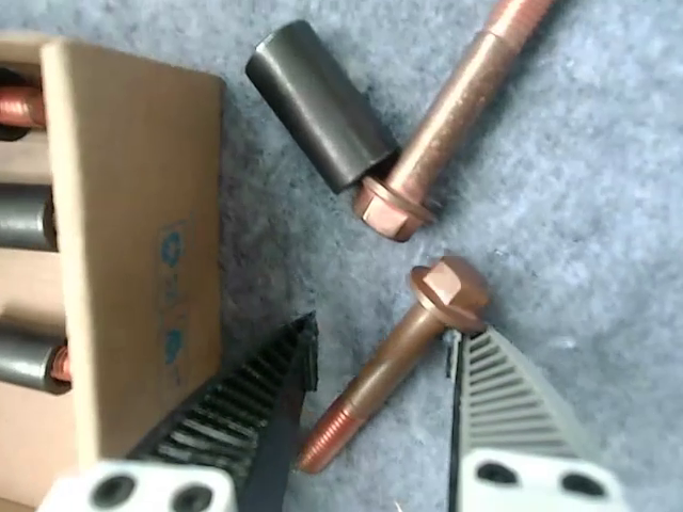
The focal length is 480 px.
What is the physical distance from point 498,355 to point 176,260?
2.91 inches

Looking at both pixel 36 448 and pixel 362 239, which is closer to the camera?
pixel 362 239

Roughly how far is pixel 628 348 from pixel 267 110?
0.342 ft

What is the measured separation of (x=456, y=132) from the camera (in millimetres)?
102

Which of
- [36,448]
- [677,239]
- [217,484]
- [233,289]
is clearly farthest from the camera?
[36,448]

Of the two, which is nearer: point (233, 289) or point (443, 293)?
point (443, 293)

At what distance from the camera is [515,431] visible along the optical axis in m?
0.084

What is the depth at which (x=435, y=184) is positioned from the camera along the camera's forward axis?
0.377 feet

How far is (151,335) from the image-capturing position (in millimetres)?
103

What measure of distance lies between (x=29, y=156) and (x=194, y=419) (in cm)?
9.5

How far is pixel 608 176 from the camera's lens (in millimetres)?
107

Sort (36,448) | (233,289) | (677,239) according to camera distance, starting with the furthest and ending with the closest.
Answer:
(36,448)
(233,289)
(677,239)

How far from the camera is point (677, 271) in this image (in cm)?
10.8

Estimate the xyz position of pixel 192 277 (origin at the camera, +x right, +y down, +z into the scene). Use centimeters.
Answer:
(-3.6, 0.6, 11.7)

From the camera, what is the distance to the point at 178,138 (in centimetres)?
10.4

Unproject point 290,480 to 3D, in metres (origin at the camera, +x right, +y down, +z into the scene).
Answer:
(-0.015, 0.068, 0.147)

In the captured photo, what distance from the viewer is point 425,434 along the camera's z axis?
0.133 m

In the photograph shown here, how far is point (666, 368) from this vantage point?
11.4 centimetres

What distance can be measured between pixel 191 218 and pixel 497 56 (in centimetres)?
7.5

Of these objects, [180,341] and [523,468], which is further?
[180,341]

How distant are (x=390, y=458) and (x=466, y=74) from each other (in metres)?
0.103

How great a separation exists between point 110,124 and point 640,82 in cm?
10.5

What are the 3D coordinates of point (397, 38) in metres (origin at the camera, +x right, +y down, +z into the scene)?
(0.013, -0.049, 0.109)
